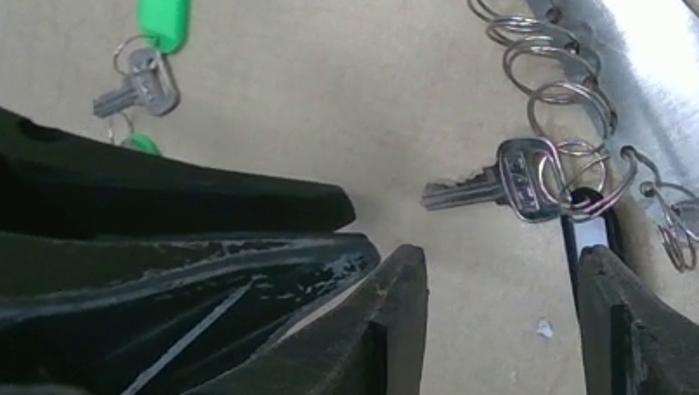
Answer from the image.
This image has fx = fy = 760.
Between the point at (x=533, y=134) and the point at (x=311, y=90), the one more in the foreground is the point at (x=533, y=134).
In this image, the depth of the point at (x=646, y=293) is roughly 11 centimetres.
Looking through the camera, the point at (x=609, y=149) is about 19 centimetres away.
The point at (x=99, y=307) has a depth from the camera of 16 centimetres.
Straight-line distance, the point at (x=646, y=293) to the point at (x=311, y=90): 16 centimetres.
The direct distance between the point at (x=198, y=352) and the point at (x=533, y=134) works out to 10 centimetres.
